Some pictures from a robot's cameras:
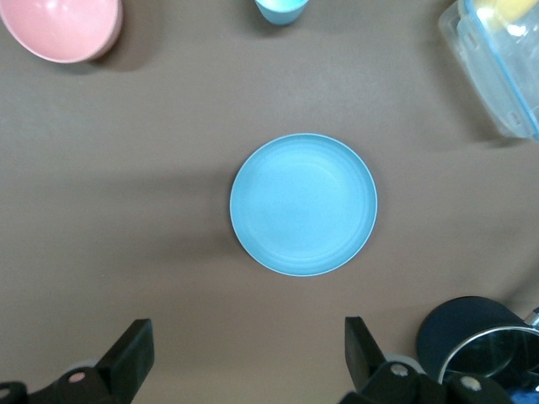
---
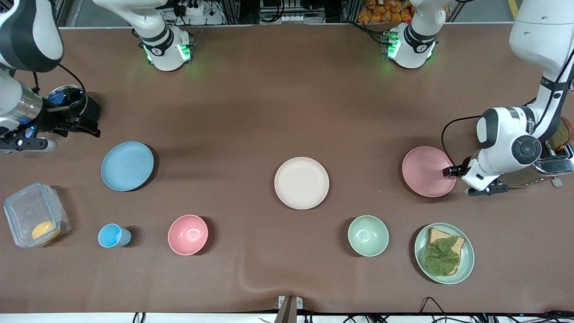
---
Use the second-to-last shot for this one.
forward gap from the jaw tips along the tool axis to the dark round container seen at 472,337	22.5 centimeters
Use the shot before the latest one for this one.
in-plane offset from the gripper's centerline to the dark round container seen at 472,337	Right by 26.5 centimeters and down by 13.6 centimeters
